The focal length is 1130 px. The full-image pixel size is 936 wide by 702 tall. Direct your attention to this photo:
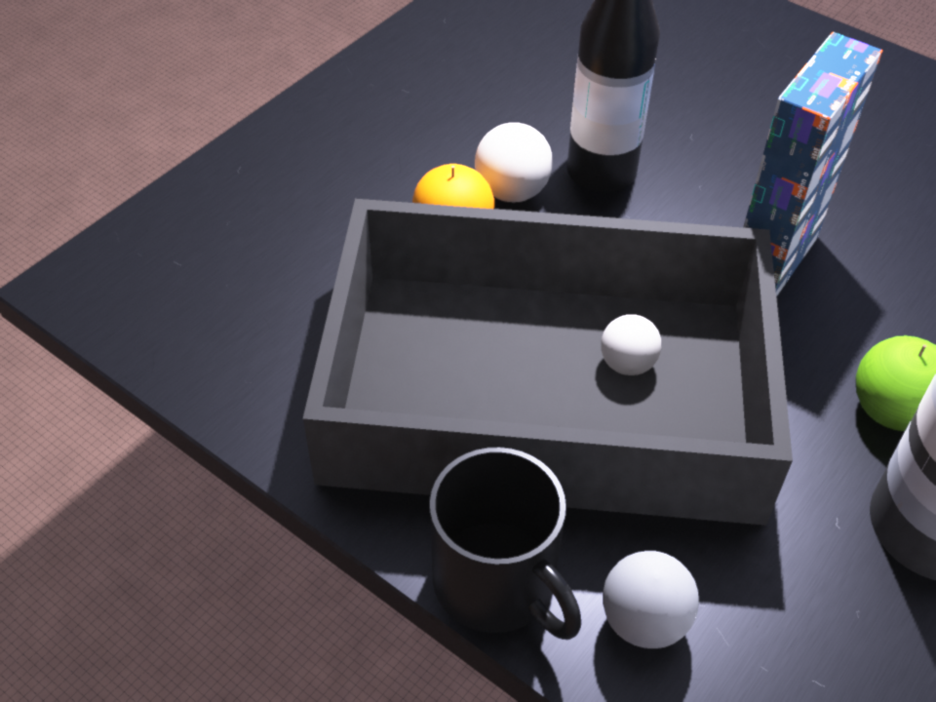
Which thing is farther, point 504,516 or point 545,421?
point 545,421

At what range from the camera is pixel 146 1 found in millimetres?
2163

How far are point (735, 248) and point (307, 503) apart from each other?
352mm

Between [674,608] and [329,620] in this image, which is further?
[329,620]

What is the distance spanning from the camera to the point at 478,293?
0.867 m

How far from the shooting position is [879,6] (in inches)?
85.64

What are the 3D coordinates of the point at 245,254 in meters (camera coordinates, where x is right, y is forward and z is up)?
(-0.176, 0.895, 0.076)

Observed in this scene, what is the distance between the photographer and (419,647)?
4.365 ft

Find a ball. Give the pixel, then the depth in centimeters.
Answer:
(631, 345), 78.7 centimeters

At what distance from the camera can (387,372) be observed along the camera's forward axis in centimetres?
81.7

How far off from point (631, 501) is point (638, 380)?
0.110 m

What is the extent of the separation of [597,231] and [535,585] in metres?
0.276

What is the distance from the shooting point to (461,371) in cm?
81.8

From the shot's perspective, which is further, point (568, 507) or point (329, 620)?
point (329, 620)

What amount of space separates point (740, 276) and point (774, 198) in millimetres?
67

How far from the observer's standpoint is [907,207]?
0.938m

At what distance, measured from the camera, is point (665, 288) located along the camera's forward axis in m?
0.854

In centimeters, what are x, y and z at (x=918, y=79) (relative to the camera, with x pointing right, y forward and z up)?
(41.7, 104.7, 25.1)
